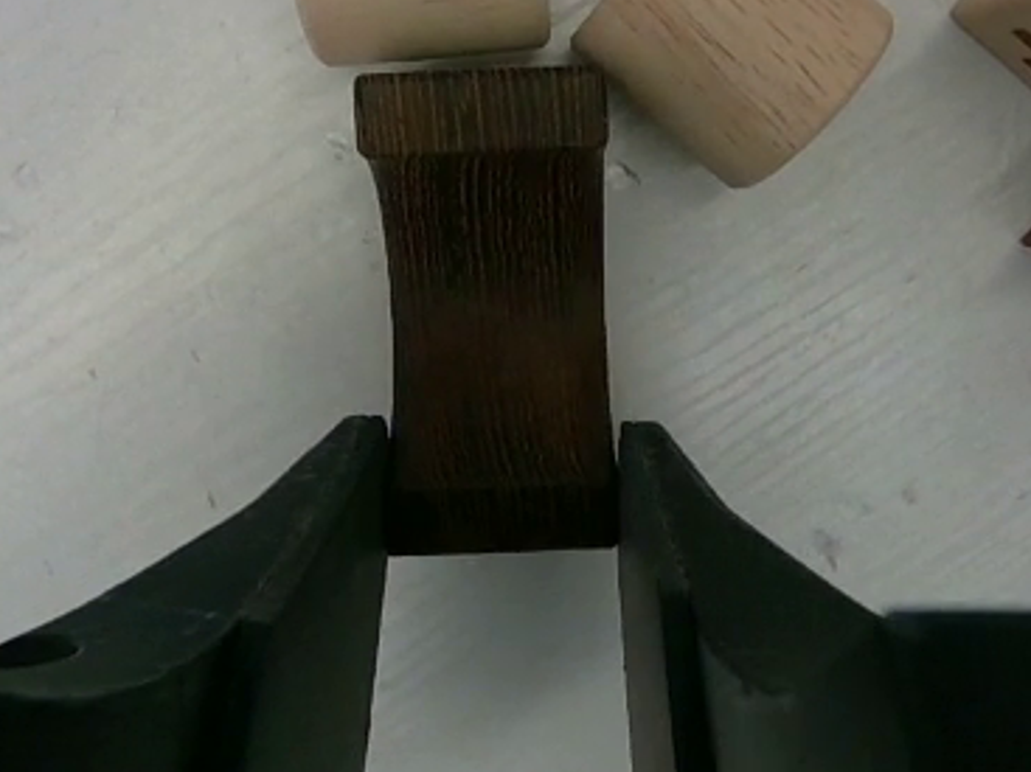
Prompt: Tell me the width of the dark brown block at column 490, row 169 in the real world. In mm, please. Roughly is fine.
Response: 27 millimetres

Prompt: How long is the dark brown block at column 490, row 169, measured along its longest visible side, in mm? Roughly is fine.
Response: 61 millimetres

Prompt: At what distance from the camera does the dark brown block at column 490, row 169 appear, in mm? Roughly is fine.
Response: 137 millimetres

